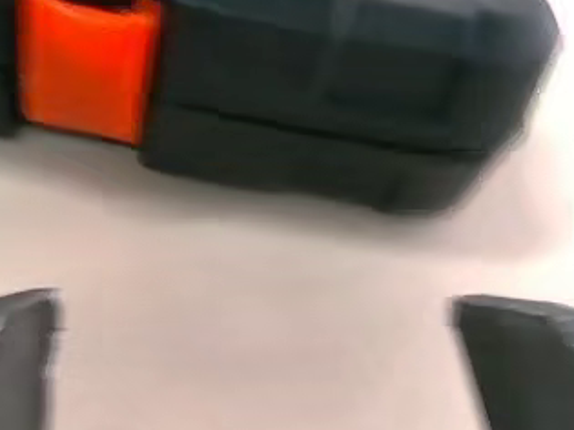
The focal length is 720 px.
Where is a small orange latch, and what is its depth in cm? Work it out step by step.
Position in the image: (86, 59)
Opposite edges: (18, 45), (151, 69)
Size in the image = √((151 - 18)² + (69 - 45)²) = 135 px
Real size ≈ 3.2 cm
Distance = focal length · real size / size in the image = 720 · 3.2 / 135 = 17.1 cm
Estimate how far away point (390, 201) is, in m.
0.203
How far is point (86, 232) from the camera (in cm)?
18.3
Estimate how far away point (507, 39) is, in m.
0.172
